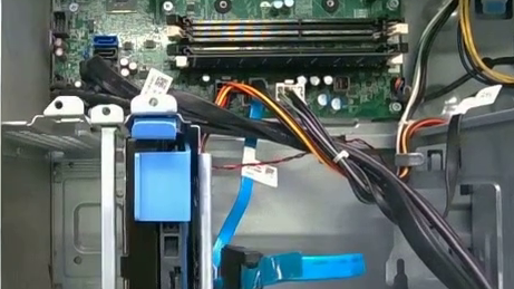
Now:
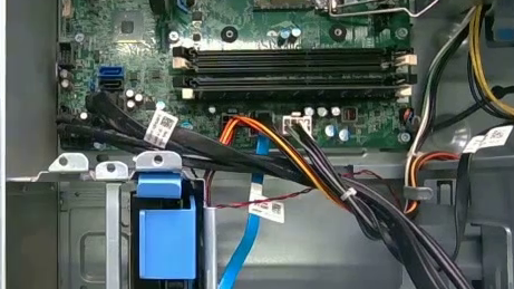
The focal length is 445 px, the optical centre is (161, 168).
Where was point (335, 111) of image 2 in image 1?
[327, 79]
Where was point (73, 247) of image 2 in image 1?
[66, 217]
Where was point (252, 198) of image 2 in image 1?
[245, 160]
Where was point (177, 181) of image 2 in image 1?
[173, 123]
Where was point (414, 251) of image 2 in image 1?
[406, 209]
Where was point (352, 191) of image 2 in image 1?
[345, 153]
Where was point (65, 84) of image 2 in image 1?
[59, 52]
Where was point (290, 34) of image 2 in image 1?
[283, 4]
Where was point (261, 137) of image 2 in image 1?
[254, 104]
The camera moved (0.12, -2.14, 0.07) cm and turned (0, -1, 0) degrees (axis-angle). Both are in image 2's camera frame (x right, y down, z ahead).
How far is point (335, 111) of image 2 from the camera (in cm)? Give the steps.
Match in image 1: (327, 79)
Lens distortion: small
Corrected for the turn = (327, 79) rotated by (0, 1, 0) degrees = (336, 78)
Shift in y = 78 - 111 = -33 px
Pixels from centre = 78 - 168 = -90 px
Depth = (focal length * move down - pixels from centre * move ahead) / shift = (445 * (-2.14) - (-90) * 0.07) / (-33) = (-952.3 - (-6.3)) / (-33) = -946 / (-33) = 28.7 cm
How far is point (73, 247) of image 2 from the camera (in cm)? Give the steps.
Match in image 1: (66, 217)
Lens distortion: small
Corrected for the turn = (66, 217) rotated by (0, 1, 0) degrees = (74, 217)
Shift in y = 217 - 247 = -30 px
Pixels from centre = 217 - 168 = 49 px
Depth = (focal length * move down - pixels from centre * move ahead) / shift = (445 * (-2.14) - 49 * 0.07) / (-30) = (-952.3 - 3.43) / (-30) = -955.73 / (-30) = 31.9 cm
